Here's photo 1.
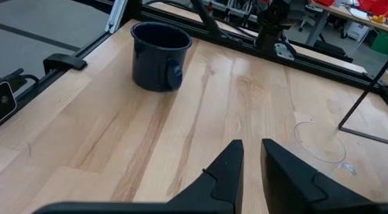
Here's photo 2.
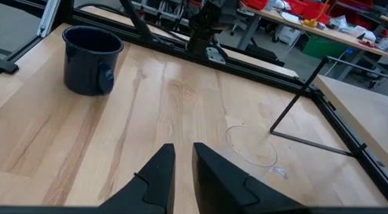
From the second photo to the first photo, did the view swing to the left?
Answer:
yes
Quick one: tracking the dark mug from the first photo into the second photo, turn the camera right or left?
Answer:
left
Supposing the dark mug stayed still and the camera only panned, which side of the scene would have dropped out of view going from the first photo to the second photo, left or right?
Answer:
left
